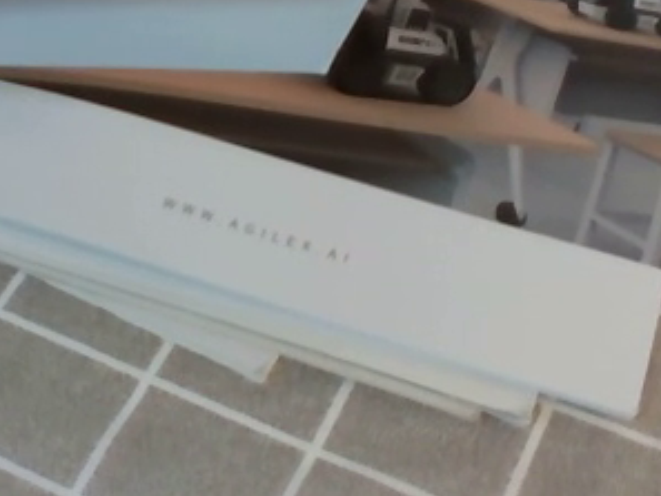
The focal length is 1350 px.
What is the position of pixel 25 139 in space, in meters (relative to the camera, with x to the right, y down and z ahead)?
(-0.089, -0.032, 0.389)

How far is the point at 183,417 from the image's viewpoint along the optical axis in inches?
13.70

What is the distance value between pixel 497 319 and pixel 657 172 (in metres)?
0.07

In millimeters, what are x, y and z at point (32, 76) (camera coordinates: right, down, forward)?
(-90, -52, 403)

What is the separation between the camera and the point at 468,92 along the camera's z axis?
40.0 cm

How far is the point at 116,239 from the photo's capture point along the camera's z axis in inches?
14.58

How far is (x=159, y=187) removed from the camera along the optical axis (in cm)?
37.9

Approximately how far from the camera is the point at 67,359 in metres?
0.36

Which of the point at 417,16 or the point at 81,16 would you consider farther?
the point at 417,16

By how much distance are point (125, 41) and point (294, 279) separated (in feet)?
0.26

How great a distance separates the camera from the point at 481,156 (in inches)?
15.22

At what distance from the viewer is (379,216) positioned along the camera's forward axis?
0.37 metres

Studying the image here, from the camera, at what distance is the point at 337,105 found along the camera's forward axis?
1.297 ft

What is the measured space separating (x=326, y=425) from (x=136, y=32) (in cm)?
11.2

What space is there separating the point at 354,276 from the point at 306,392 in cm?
3.4

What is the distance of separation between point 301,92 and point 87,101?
0.208 feet

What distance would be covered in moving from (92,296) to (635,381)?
144mm

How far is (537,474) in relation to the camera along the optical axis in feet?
1.12

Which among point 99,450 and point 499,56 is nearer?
point 99,450

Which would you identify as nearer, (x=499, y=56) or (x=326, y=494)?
(x=326, y=494)

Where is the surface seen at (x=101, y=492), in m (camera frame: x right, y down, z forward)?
(-0.058, 0.062, 0.336)
